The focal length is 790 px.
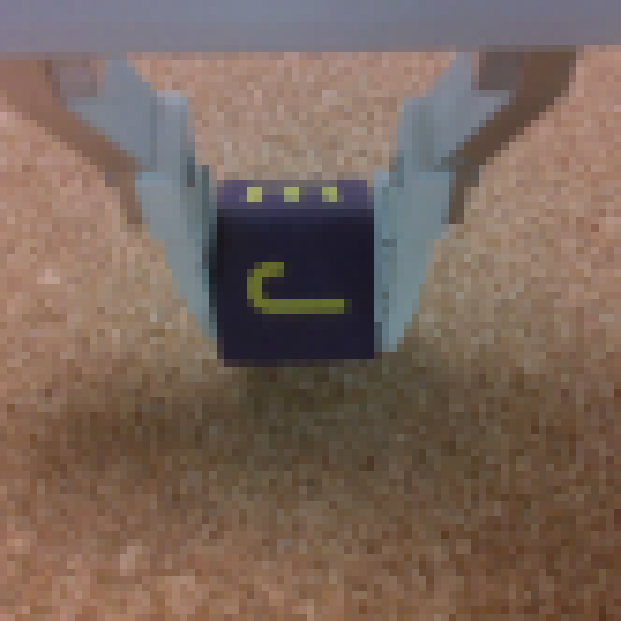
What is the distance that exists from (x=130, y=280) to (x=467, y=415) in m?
0.11

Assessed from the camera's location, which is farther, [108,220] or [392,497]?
[108,220]

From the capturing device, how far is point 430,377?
21.3 cm

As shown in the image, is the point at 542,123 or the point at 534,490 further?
the point at 542,123

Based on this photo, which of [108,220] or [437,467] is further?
[108,220]

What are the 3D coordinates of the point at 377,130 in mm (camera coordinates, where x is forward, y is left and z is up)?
(295, -25, 68)

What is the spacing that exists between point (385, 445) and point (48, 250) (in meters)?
0.13

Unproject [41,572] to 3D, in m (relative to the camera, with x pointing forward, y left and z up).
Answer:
(0.178, 0.060, -0.058)

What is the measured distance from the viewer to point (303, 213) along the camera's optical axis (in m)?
0.18

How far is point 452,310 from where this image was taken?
0.23 metres

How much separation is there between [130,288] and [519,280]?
0.387 feet

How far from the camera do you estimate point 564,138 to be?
28.9cm

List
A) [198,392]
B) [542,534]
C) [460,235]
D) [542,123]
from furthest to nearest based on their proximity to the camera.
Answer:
1. [542,123]
2. [460,235]
3. [198,392]
4. [542,534]

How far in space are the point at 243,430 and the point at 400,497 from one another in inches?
1.72

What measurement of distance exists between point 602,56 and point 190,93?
0.560 feet

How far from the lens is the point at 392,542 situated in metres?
0.18

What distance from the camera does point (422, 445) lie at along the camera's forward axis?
0.20 m

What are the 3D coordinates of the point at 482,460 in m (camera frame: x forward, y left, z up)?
(0.194, -0.042, -0.037)

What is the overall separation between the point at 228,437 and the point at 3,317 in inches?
3.21

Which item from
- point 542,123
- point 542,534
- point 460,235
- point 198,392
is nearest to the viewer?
point 542,534

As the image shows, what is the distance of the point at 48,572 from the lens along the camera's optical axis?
0.583ft

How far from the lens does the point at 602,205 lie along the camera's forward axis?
0.858ft

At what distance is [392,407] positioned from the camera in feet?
0.68
